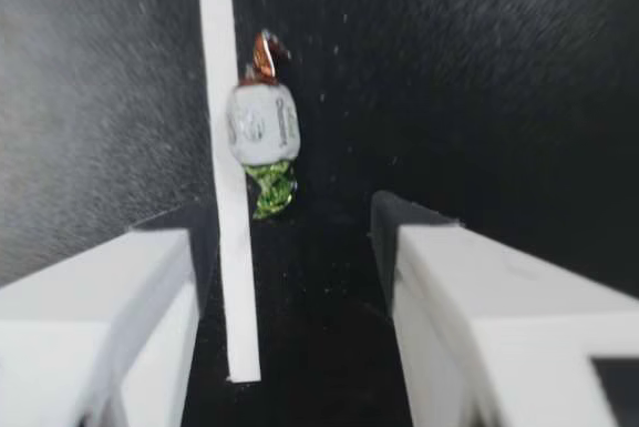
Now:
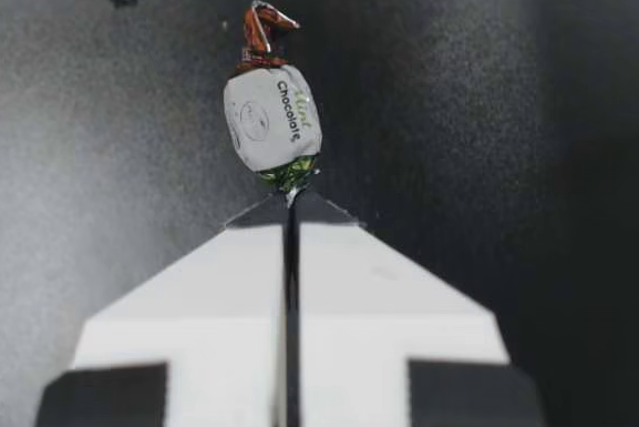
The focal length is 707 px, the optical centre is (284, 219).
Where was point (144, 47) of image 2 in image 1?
out of view
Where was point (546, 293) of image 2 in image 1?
[609, 178]
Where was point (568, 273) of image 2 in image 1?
out of view
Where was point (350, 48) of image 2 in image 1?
out of view
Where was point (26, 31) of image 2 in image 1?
out of view
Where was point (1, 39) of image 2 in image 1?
out of view
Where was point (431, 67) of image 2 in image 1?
out of view
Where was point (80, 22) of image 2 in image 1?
out of view
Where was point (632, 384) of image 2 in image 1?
out of view
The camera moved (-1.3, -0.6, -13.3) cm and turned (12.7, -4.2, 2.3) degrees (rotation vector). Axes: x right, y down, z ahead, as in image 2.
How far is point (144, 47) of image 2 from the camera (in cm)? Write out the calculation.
In image 1: out of view, so can't triangulate
Depth ≈ 36.8 cm
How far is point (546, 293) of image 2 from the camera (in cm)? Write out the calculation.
In image 1: (609, 178)
Lens distortion: small
With the camera's turn undone = (609, 178) rotated by (-12.7, 4.2, -2.3) degrees = (679, 322)
Shift in x = 679 − 546 = 133 px
Pixels from centre = 679 − 284 = 395 px
Depth = (focal length × move right − pixels from centre × move ahead) / shift = (707 × (-1.3) − 395 × (-13.3)) / 133 = (-919.1 − (-5253.5)) / 133 = 4334.4 / 133 = 32.6 cm
